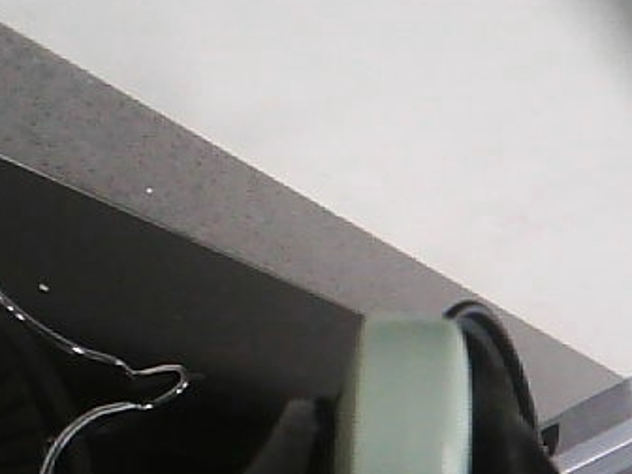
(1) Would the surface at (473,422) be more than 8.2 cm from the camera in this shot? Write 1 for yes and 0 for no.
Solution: 1
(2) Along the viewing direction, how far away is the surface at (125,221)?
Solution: around 51.7 cm
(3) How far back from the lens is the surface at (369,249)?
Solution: around 77.0 cm
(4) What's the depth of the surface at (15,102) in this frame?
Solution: around 50.4 cm
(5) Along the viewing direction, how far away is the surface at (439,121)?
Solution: around 67.3 cm
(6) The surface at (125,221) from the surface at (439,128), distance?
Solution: around 26.5 cm
